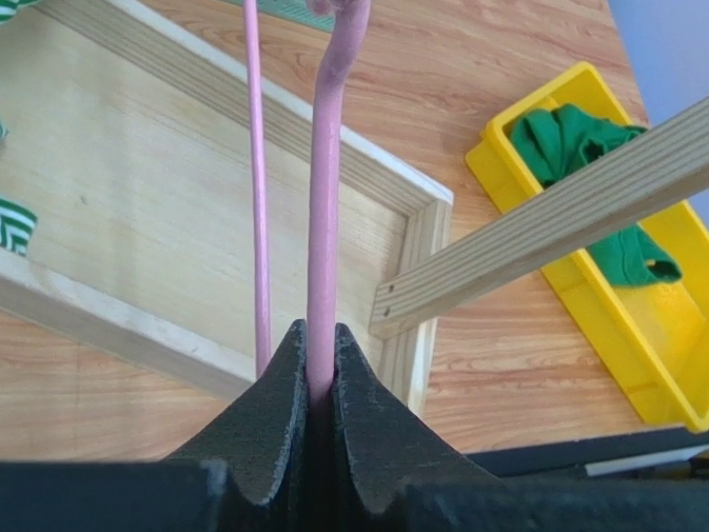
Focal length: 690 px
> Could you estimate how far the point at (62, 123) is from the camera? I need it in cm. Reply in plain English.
That's 47.7cm.
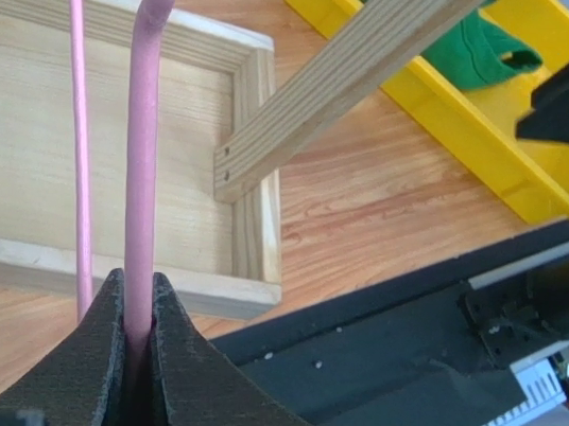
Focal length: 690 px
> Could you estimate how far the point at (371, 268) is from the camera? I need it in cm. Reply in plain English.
That's 62.9cm.
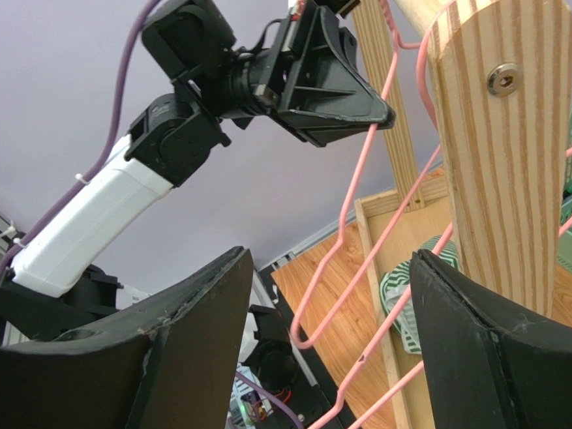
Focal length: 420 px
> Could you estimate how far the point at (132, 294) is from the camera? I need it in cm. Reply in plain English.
That's 54.5cm.
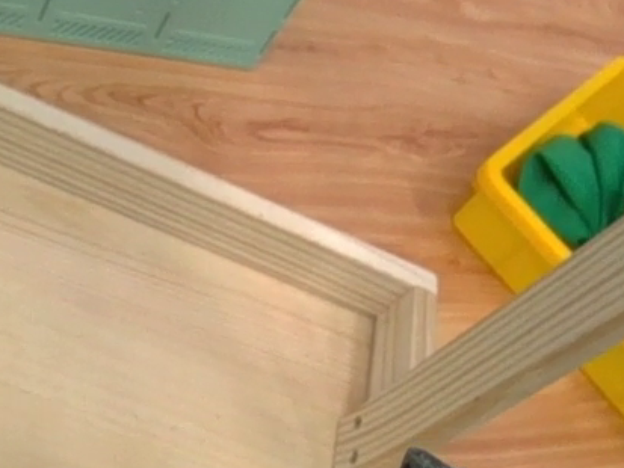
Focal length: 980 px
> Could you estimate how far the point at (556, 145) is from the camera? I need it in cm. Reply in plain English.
That's 78.5cm.
